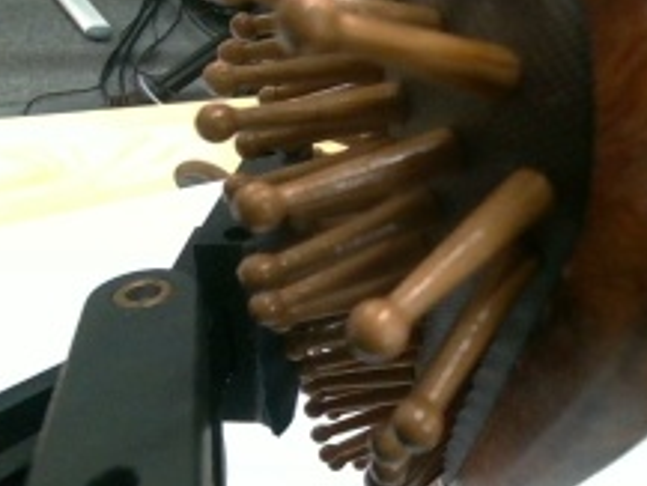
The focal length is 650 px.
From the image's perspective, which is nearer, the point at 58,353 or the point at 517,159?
the point at 517,159

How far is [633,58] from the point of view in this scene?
0.156 feet

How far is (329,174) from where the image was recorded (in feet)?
0.254

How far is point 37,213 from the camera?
1.305 feet

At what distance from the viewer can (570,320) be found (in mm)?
60

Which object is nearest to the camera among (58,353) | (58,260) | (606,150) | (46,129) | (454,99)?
(606,150)

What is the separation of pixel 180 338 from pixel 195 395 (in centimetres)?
1.0

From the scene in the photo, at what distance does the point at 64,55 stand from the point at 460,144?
170.9 centimetres

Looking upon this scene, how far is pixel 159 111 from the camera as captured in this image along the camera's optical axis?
520 mm

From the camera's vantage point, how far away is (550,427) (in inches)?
2.76

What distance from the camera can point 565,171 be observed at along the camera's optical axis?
62 mm

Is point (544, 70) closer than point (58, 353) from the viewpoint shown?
Yes

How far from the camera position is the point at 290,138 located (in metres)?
0.088

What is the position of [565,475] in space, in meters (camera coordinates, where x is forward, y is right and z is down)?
(0.078, 0.030, 0.029)

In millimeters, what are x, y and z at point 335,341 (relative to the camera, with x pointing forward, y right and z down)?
(99, 2, 15)

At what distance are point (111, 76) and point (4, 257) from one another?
1.408 m

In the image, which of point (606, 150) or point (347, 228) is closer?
point (606, 150)

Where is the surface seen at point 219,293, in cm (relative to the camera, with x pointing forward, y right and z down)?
(9.8, -1.5, 0.7)

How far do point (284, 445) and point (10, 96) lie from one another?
4.354 feet

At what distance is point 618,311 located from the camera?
0.179 feet

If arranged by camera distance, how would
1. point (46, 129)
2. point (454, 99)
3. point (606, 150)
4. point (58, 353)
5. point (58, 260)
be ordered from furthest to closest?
1. point (46, 129)
2. point (58, 260)
3. point (58, 353)
4. point (454, 99)
5. point (606, 150)
